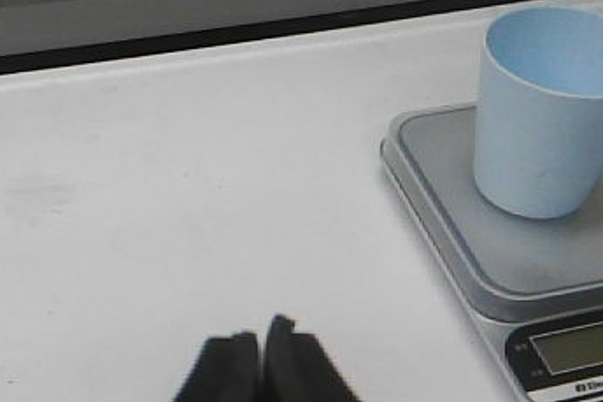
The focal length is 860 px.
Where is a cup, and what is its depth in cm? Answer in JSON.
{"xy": [567, 72], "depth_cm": 42.6}
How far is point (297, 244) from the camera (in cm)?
46.3
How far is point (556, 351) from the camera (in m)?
0.39
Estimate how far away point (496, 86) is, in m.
0.39
